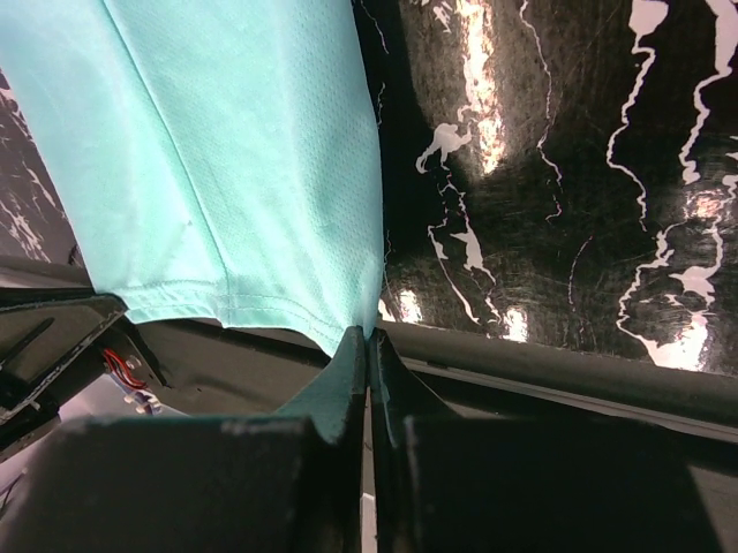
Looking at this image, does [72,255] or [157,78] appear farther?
[72,255]

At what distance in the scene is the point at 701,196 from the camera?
0.364ft

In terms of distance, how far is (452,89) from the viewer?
128 millimetres

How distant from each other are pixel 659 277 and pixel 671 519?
0.384ft

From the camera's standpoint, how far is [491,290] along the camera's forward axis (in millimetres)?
162

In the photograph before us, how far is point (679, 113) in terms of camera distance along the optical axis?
0.340 ft

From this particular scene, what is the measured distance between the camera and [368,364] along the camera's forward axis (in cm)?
11.4

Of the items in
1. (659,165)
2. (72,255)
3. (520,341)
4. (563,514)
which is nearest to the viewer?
(563,514)

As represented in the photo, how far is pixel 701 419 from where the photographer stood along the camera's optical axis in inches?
5.94

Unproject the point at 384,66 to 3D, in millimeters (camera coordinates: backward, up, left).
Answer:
(-135, 65, -3)

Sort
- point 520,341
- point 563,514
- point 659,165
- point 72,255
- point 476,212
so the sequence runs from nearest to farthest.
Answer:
point 563,514
point 659,165
point 476,212
point 520,341
point 72,255

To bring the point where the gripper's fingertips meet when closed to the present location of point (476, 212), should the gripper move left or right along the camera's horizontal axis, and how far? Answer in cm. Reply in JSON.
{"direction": "right", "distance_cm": 3.5}

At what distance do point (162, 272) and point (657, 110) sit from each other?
0.779ft

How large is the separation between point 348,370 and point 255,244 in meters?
0.110

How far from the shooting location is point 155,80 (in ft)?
0.588

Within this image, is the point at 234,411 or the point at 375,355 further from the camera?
the point at 234,411

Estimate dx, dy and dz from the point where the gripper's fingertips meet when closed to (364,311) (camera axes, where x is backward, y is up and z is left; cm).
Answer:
(0.6, 1.0, 0.1)

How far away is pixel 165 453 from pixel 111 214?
0.251 m

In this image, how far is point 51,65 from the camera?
0.209m

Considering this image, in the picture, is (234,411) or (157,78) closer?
(157,78)

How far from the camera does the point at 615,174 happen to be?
0.119m

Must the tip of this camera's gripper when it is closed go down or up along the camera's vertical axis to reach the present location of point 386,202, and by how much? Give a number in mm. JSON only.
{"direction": "up", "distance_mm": 48}

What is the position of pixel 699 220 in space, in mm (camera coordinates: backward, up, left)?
(-114, 16, -83)

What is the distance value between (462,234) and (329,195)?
49 mm

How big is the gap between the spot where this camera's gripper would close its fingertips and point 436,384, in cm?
7.9

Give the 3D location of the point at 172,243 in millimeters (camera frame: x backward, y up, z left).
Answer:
(-237, 20, 106)
